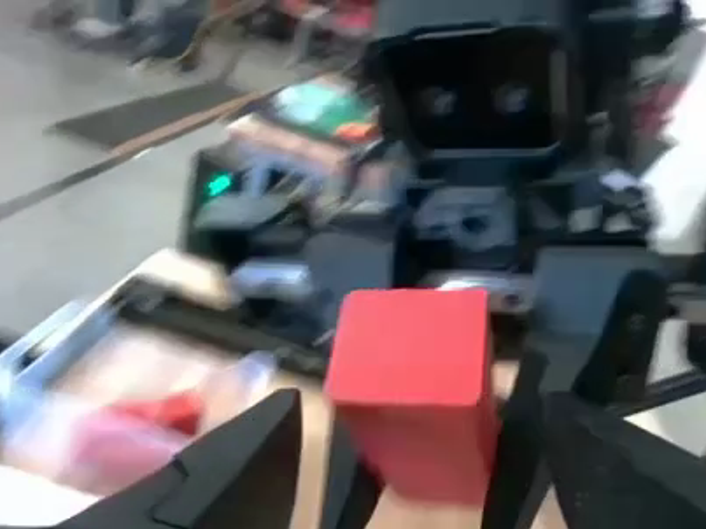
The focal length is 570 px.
Q: If the end effector should aim straight at the block at (412, 375), what in-plane move is needed? I need it in meters.
A: 0.004 left, 0.008 up
